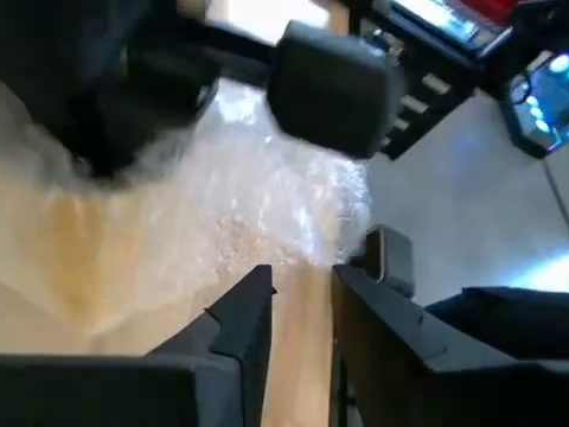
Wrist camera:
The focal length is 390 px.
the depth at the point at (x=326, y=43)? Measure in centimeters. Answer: 10.3 centimeters
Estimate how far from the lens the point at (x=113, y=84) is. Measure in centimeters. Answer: 11.9 centimeters
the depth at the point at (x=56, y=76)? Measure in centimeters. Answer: 11.1 centimeters
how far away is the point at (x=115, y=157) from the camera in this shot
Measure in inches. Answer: 5.7 inches
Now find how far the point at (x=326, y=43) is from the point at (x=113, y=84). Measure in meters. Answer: 0.068 meters
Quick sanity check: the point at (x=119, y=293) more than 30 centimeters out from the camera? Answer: No
